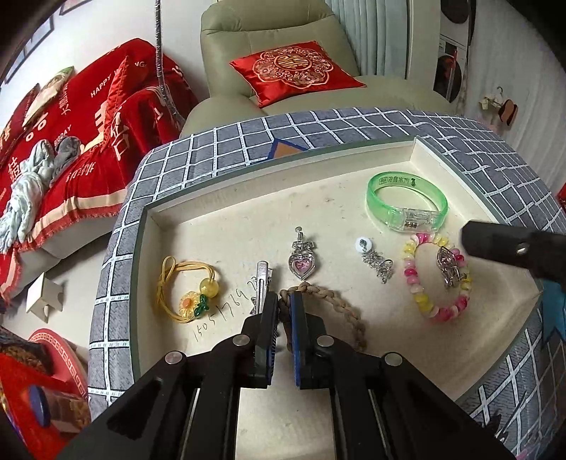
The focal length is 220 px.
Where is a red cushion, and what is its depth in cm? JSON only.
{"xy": [278, 74], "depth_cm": 61.2}
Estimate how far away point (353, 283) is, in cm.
13.9
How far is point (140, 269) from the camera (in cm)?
13.4
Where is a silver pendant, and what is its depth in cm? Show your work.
Position in the image: (301, 259)
Edges: (291, 253), (313, 253)
Size in the image = 313 − 291 = 22 px
Real size ≈ 1.5 cm
Depth = focal length × real size / size in the image = 220 × 1.5 / 22 = 15.0 cm
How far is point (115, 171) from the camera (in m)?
0.579
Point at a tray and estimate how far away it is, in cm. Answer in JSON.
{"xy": [232, 221], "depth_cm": 18.2}
